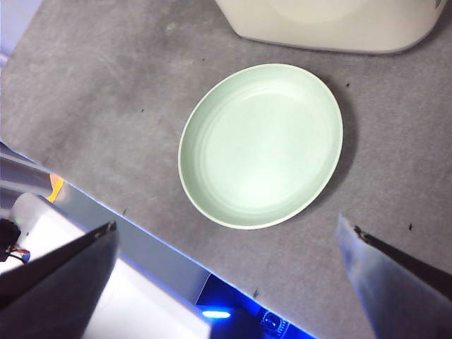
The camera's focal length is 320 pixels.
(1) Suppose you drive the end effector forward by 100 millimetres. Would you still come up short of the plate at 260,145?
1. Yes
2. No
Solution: 1
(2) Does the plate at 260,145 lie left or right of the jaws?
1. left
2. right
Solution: 2
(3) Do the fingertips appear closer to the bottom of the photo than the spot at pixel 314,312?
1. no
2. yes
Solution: 1
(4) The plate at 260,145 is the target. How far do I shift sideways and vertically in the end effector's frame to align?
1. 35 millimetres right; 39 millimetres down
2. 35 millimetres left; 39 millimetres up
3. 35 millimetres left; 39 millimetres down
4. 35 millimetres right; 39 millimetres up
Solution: 1
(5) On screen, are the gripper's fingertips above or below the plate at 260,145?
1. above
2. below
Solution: 2
